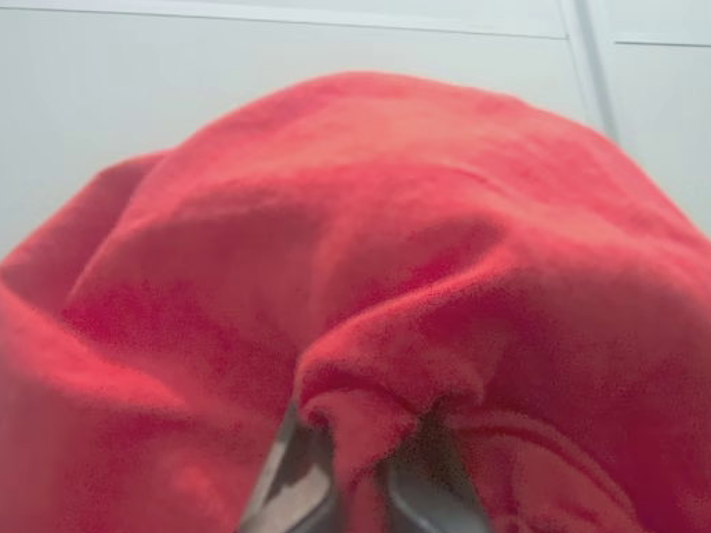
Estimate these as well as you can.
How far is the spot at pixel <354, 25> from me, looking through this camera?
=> 736 mm.
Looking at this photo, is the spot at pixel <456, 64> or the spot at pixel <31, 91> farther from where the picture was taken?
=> The spot at pixel <456, 64>.
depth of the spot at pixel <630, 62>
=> 830 mm.
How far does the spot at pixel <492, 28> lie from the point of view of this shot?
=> 790 mm.
